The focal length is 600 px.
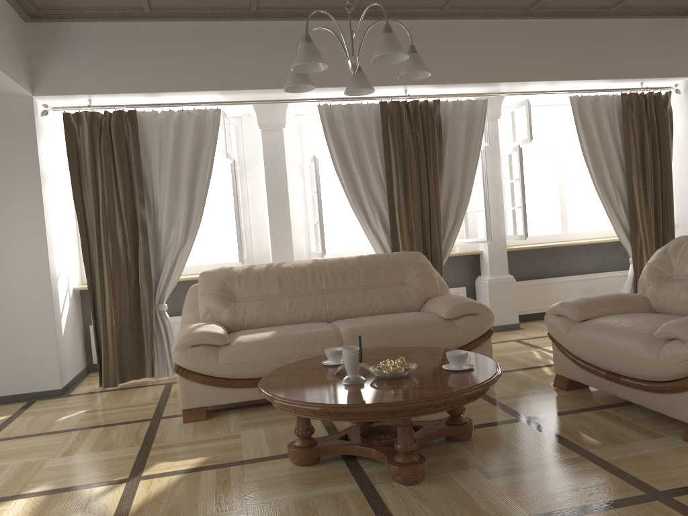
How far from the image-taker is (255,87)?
4.84 meters

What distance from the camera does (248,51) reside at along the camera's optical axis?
15.8 ft

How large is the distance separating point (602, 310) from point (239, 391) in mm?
2242

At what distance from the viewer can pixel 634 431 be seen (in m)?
2.89

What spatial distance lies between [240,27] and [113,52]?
3.28 ft

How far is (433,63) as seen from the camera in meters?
5.15

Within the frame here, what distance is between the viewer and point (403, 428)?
2.51m

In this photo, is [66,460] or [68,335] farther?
[68,335]

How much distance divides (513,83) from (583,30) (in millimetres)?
834

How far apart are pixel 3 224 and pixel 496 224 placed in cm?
430

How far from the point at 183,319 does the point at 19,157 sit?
5.83ft

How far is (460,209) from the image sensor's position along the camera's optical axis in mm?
5426

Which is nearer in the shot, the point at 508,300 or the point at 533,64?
the point at 533,64

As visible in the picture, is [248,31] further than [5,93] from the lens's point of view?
Yes

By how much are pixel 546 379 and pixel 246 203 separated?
3270 mm

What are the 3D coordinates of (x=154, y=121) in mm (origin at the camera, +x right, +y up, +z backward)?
(-1544, 1116, -4863)

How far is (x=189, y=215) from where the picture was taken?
196 inches

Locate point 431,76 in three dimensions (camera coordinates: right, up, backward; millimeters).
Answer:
(757, 1570, -5147)

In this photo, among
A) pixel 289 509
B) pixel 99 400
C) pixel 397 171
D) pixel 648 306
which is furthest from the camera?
pixel 397 171

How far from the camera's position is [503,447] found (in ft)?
9.26

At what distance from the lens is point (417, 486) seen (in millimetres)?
2468

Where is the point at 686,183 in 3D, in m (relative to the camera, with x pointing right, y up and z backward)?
(3.36, 0.73, -5.83)

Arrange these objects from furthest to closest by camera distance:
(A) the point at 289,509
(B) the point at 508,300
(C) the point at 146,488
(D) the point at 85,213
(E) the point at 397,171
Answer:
(B) the point at 508,300 → (E) the point at 397,171 → (D) the point at 85,213 → (C) the point at 146,488 → (A) the point at 289,509
